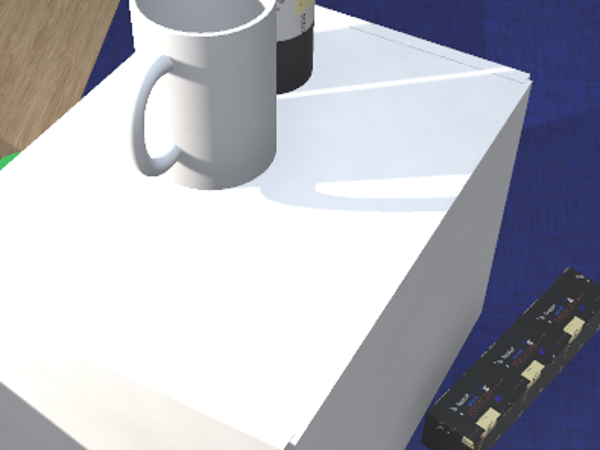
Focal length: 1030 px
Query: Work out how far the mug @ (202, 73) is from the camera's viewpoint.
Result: 0.54 metres
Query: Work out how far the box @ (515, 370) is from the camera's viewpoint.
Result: 0.74 metres
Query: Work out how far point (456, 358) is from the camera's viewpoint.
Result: 0.80 metres
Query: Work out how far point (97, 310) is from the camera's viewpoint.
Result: 0.53 metres
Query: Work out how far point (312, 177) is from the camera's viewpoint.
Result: 0.60 metres
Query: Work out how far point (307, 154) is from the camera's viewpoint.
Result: 0.62 metres
